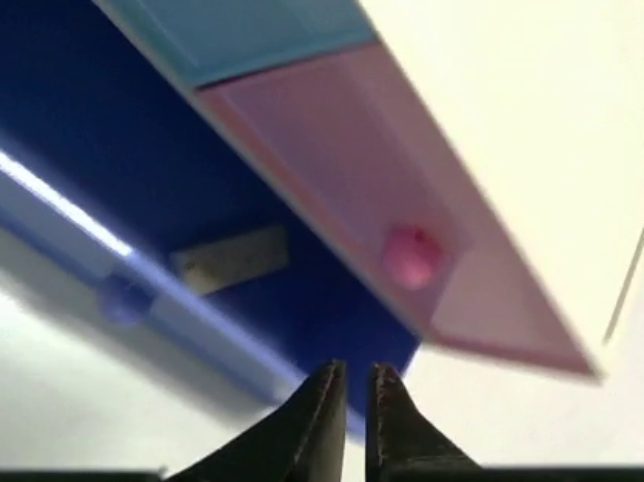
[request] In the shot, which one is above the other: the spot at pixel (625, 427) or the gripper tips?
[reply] the gripper tips
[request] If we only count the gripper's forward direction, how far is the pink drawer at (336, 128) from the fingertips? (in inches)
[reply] 2.2 inches
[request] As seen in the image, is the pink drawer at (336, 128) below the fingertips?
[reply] no
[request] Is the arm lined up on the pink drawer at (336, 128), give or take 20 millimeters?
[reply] no
